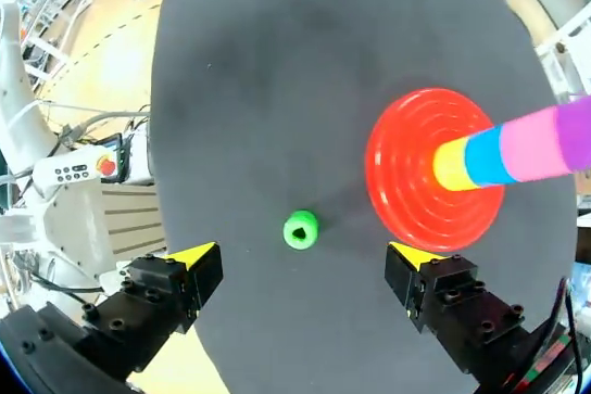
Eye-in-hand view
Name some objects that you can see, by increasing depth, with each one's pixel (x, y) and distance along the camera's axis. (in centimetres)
- green ring: [301, 229], 16.9 cm
- red plate: [403, 190], 19.0 cm

